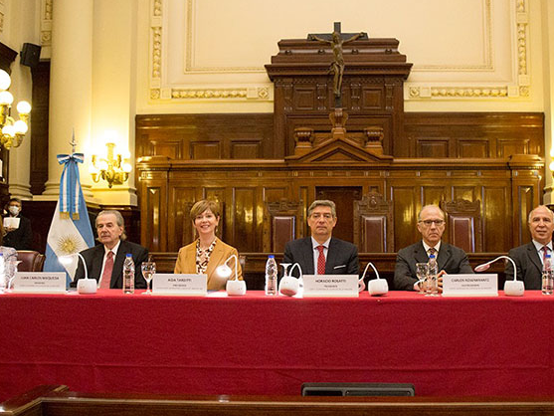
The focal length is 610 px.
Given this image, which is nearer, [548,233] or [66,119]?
[548,233]

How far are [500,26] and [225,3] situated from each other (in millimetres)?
4759

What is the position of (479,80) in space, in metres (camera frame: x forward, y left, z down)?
(10.37, -3.49, -2.20)

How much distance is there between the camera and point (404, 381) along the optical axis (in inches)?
95.4

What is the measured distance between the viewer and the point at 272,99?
10.7 m

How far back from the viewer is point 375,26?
34.6ft

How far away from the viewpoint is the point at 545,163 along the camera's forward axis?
9.96 metres

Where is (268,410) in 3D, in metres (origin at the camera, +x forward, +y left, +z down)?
(1.42, 0.02, 0.47)

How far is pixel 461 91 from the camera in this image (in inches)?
408

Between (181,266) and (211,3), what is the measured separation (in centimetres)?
800

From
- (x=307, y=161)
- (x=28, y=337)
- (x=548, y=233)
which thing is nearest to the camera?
(x=28, y=337)

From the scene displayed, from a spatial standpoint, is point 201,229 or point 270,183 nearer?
point 201,229

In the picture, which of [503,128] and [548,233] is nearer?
[548,233]

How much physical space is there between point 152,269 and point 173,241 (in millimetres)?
6493

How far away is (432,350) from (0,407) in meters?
1.61

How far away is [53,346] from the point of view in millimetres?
2627

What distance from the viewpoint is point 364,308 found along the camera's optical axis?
250 cm

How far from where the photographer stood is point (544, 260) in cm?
374

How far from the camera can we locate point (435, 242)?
155 inches

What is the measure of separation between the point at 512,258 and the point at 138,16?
8.71m

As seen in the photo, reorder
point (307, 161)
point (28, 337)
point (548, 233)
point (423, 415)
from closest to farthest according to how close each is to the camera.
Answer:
1. point (423, 415)
2. point (28, 337)
3. point (548, 233)
4. point (307, 161)

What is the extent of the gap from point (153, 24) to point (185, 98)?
1361 millimetres

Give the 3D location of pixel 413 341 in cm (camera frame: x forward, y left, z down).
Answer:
(245, -56, 55)
